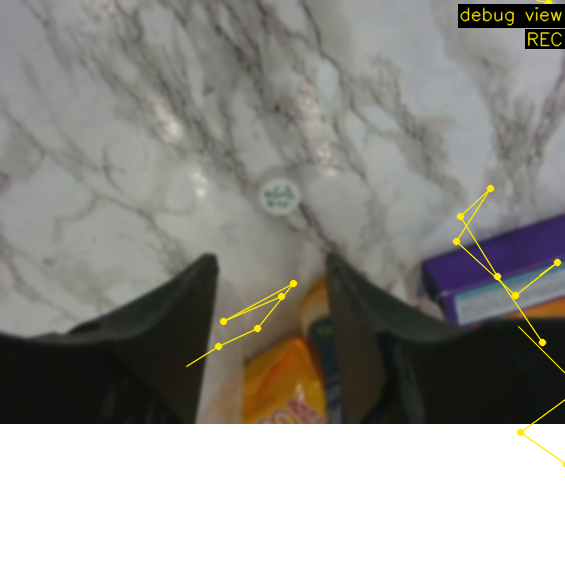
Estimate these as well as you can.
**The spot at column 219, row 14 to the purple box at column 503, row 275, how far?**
Approximately 258 mm

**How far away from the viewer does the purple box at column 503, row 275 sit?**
Approximately 253 mm

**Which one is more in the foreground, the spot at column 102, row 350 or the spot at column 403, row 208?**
The spot at column 102, row 350

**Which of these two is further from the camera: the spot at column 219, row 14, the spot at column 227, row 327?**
The spot at column 227, row 327

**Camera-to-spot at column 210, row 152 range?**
Approximately 228 mm

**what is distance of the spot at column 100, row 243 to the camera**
Approximately 258 mm

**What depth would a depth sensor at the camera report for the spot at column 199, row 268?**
Approximately 122 mm

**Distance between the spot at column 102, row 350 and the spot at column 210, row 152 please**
Approximately 185 mm

